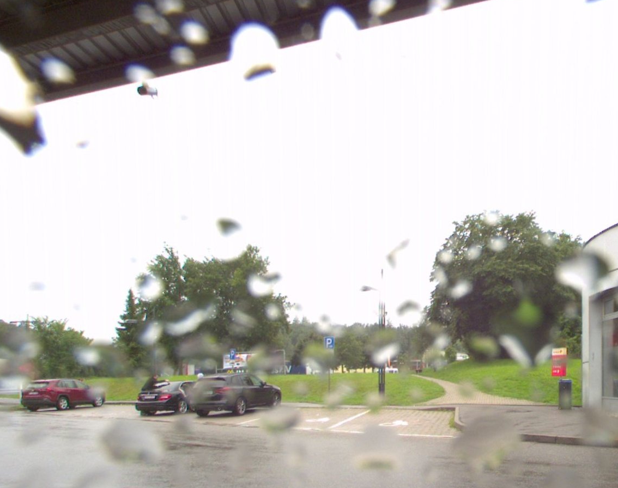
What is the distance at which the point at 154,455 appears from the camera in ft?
33.2

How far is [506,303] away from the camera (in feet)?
140

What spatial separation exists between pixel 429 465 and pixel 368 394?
717 inches

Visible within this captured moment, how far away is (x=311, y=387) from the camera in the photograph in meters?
29.7

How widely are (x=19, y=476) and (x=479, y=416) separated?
34.5ft

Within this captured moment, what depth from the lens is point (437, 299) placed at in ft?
141

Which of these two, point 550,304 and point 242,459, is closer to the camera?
point 242,459

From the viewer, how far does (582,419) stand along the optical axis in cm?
1223

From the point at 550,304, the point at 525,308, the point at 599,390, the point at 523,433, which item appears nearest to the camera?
the point at 523,433

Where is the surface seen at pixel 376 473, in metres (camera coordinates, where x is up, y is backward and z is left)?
(-3.30, -7.34, -0.96)

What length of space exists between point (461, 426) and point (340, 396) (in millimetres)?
14449

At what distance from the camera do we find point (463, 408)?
16.8 meters

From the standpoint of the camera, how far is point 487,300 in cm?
4270

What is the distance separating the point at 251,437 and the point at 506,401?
35.8 ft

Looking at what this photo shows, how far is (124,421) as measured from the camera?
1969 centimetres

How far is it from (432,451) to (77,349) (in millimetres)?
79838

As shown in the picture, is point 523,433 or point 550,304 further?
point 550,304

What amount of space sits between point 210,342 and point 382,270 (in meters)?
42.5

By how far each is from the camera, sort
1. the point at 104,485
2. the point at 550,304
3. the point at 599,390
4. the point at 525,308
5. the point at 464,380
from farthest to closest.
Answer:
the point at 550,304 → the point at 525,308 → the point at 464,380 → the point at 599,390 → the point at 104,485

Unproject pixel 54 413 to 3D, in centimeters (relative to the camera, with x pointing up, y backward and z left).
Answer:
(-803, -2657, 1189)

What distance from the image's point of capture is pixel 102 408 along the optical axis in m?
30.4

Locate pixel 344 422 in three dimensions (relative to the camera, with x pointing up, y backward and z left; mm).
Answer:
(-5353, -15704, -1028)
